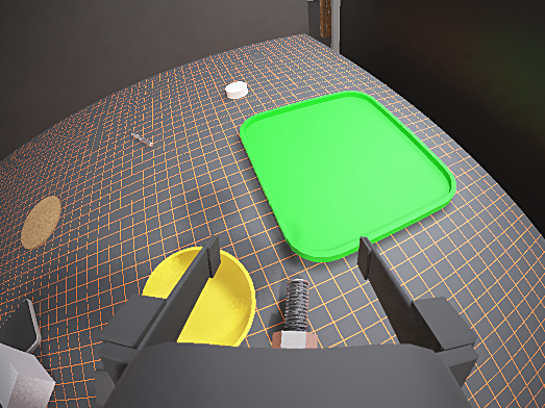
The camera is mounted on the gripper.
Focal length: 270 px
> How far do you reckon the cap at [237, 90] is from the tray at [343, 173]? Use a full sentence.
The straight-line distance between the cap at [237, 90] and the tray at [343, 173] is 25.1 cm.
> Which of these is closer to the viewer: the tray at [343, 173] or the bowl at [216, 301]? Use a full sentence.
Checking the tray at [343, 173] against the bowl at [216, 301], the one with less depth is the bowl.
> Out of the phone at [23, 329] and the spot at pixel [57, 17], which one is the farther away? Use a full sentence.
Of the pair the phone at [23, 329] and the spot at pixel [57, 17], the one farther out is the spot at pixel [57, 17].
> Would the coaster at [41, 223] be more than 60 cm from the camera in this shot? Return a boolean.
False
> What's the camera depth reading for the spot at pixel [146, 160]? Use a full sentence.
From the viewpoint of this photo, the spot at pixel [146, 160] is 37.7 cm away.
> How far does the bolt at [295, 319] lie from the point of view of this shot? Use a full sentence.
Seen from the camera, the bolt at [295, 319] lies at a depth of 20.1 cm.
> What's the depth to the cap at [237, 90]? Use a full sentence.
Judging by eye, the cap at [237, 90] is 43.7 cm from the camera.
